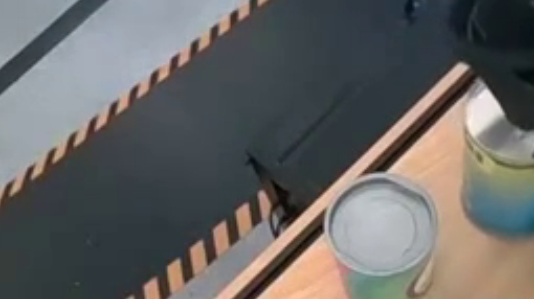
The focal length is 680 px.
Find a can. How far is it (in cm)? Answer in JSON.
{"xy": [380, 224], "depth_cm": 39.9}
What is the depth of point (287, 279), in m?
0.48
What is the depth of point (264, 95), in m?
1.60
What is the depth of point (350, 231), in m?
0.40
